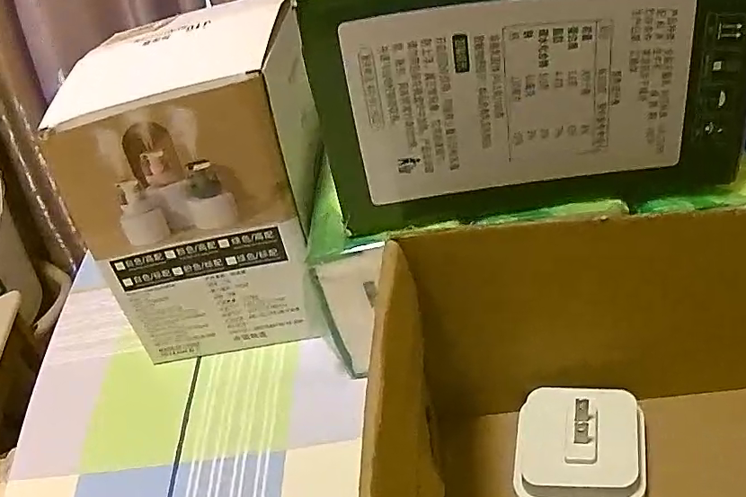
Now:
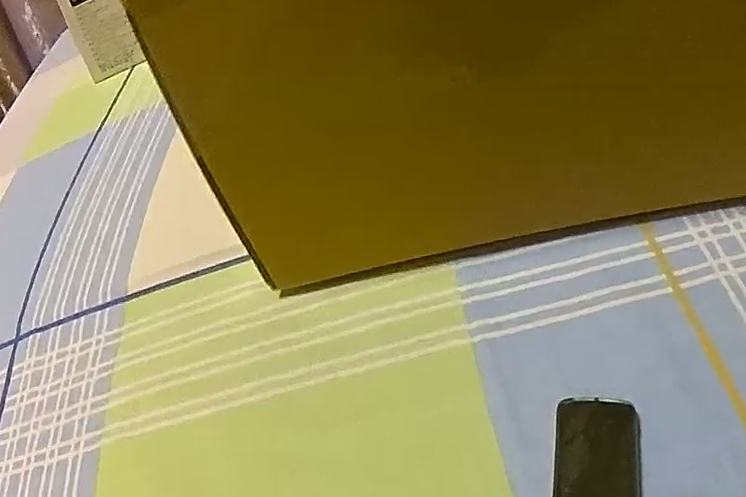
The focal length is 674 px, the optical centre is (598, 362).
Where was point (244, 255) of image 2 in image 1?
out of view
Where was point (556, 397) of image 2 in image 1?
out of view
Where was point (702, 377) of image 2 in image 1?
out of view
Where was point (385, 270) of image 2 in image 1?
out of view
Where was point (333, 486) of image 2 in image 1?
out of view
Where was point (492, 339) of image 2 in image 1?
out of view
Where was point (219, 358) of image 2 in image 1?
out of view
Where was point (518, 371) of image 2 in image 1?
out of view
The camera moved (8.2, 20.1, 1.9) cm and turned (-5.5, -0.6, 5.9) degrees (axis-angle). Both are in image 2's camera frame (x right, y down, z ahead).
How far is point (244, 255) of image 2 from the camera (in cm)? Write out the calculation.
Same point in image 1: out of view, so can't triangulate
Estimated depth ≈ 24.6 cm
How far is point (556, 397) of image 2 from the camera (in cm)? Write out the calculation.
Same point in image 1: out of view, so can't triangulate
Estimated depth ≈ 20.2 cm
